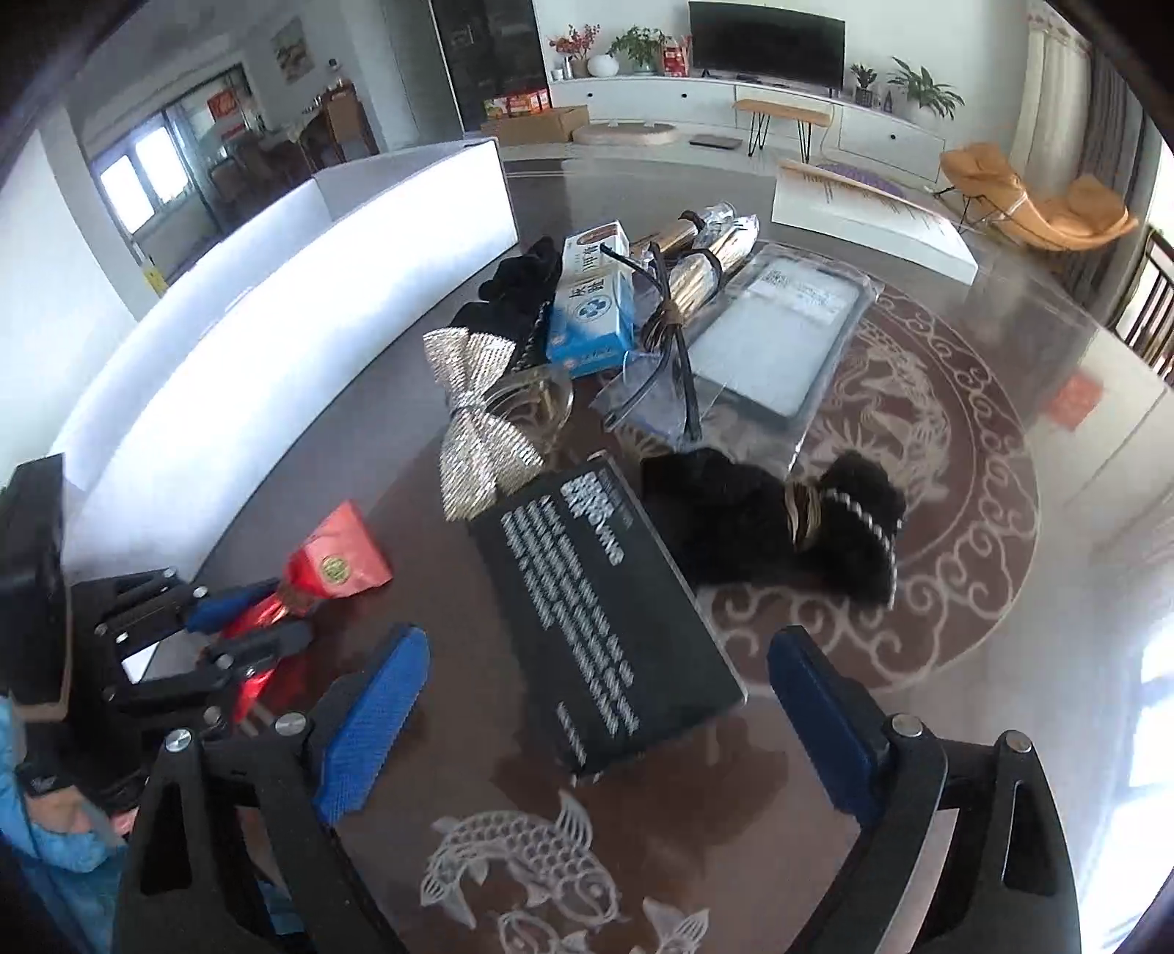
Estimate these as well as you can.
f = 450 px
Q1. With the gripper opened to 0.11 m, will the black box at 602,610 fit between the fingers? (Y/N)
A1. Y

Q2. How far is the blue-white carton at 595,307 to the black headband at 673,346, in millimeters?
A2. Close to 56 mm.

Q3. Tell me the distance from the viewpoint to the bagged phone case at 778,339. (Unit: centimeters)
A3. Around 22.9 cm.

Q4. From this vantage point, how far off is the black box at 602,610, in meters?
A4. Roughly 0.141 m from the viewpoint.

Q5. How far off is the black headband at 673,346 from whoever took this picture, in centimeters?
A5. Depth: 19.9 cm.

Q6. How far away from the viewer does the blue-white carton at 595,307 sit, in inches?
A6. Roughly 9.0 in.

